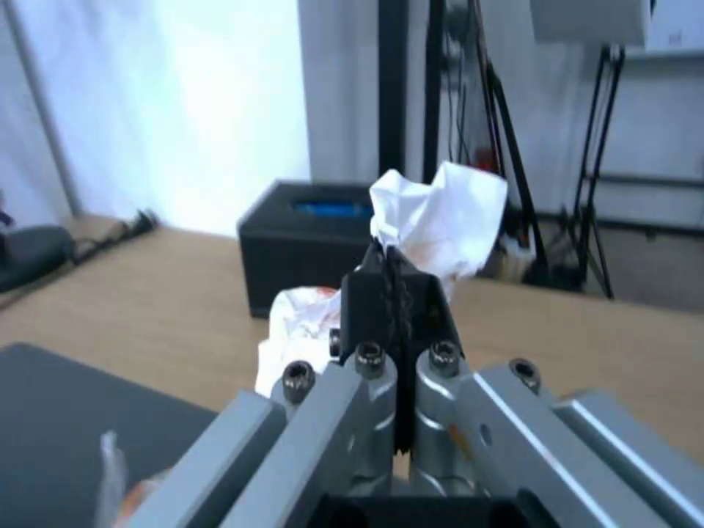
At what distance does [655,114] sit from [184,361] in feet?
9.240

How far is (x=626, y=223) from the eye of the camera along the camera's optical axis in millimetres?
2439

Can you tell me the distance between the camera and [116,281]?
52.0cm

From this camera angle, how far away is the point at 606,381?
351mm

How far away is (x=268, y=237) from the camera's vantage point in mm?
392

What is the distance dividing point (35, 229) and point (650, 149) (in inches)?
116.96

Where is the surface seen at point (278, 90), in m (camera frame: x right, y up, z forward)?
(-0.106, 0.184, 0.503)

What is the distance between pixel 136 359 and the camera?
1.303 feet

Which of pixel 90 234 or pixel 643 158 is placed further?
pixel 643 158

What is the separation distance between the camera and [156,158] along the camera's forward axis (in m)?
0.624

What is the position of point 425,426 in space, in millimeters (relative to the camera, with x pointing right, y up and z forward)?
(19, -31, 92)

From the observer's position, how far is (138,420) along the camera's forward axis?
0.335 m

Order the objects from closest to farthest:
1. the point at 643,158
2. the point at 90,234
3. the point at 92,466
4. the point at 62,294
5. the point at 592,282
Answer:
the point at 92,466 → the point at 62,294 → the point at 90,234 → the point at 592,282 → the point at 643,158

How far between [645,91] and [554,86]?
49.4cm

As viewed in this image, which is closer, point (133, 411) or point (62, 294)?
point (133, 411)

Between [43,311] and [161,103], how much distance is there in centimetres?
28.3

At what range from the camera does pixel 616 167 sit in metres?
2.351

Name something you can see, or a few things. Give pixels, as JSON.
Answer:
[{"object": "crumpled white tissue", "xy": [441, 216]}]
